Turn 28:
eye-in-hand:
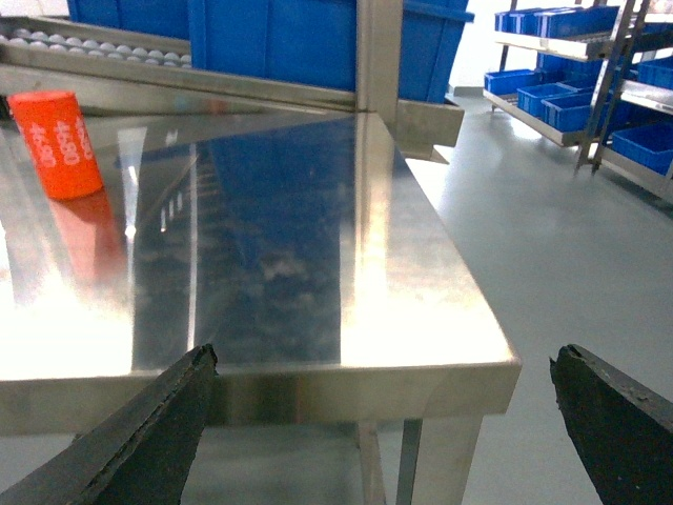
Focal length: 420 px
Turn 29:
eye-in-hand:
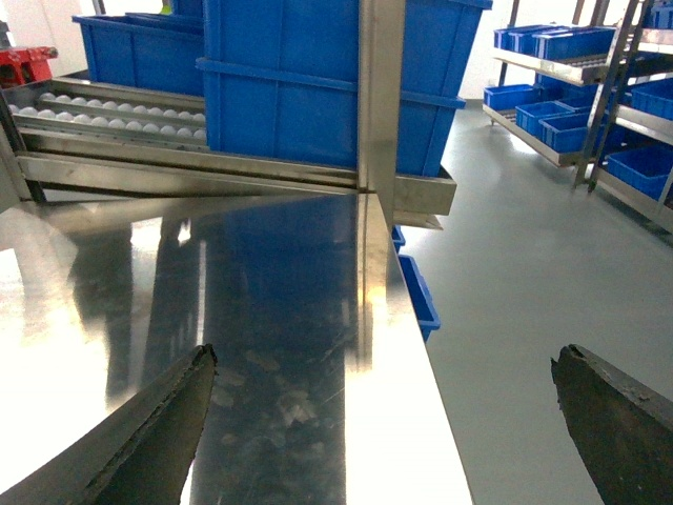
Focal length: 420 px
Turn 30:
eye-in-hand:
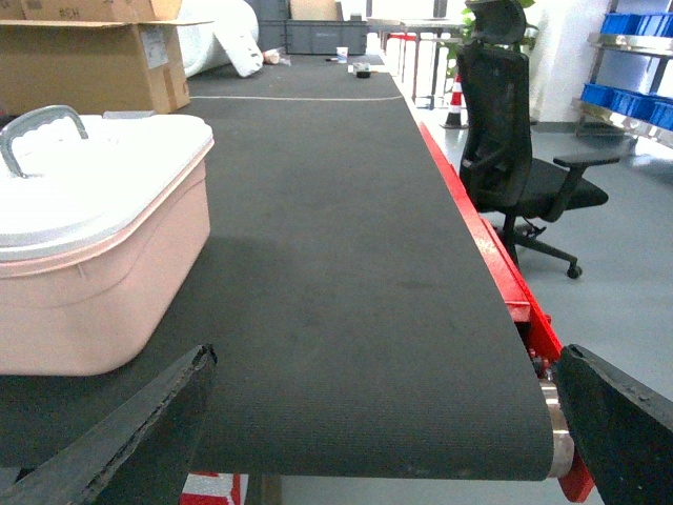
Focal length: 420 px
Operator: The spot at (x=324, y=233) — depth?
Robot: About 623 millimeters.
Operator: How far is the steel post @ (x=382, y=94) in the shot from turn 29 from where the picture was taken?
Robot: About 671 millimeters.
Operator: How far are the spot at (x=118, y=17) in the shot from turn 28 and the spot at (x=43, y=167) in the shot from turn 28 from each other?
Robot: About 969 millimeters.
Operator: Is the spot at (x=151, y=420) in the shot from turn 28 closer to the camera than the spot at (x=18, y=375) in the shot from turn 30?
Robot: Yes.
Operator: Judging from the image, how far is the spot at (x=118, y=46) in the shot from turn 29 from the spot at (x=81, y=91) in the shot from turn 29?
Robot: About 153 millimeters.
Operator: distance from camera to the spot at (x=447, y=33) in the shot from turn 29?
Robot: About 709 millimeters.
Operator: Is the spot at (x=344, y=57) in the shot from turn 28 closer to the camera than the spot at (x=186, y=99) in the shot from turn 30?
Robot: Yes.
